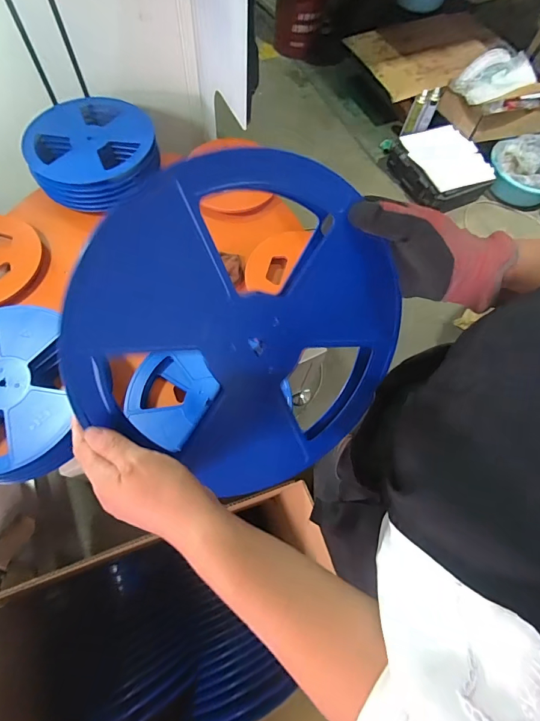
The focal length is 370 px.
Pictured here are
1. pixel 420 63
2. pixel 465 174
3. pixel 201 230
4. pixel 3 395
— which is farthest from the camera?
pixel 420 63

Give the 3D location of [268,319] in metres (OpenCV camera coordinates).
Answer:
(-0.002, -0.038, 0.343)

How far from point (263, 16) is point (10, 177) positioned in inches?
74.07

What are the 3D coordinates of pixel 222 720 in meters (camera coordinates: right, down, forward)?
(-0.090, 0.678, 0.718)

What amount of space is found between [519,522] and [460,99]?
2025 mm

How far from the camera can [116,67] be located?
1004 mm

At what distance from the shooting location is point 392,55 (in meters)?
1.88

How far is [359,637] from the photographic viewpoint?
0.25 meters

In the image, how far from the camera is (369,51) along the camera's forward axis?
1.89m

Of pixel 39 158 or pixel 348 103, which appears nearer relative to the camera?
pixel 39 158

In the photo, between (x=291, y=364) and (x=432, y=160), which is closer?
(x=291, y=364)

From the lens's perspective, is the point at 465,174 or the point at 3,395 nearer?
the point at 3,395

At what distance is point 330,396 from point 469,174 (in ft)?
3.83

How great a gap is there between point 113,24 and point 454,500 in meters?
1.27

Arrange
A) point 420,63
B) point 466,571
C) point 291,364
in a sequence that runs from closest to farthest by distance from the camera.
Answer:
point 466,571
point 291,364
point 420,63

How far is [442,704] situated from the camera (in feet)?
0.64

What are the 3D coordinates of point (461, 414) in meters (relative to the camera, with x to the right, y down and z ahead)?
(0.125, 0.035, 0.250)

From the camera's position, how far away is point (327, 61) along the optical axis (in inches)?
82.03

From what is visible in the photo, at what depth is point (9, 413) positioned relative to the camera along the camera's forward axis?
651 millimetres

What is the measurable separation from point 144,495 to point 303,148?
6.298 ft

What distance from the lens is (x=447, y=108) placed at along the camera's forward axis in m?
1.66

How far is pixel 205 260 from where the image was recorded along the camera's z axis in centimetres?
30.9

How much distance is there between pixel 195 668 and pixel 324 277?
2.622 ft
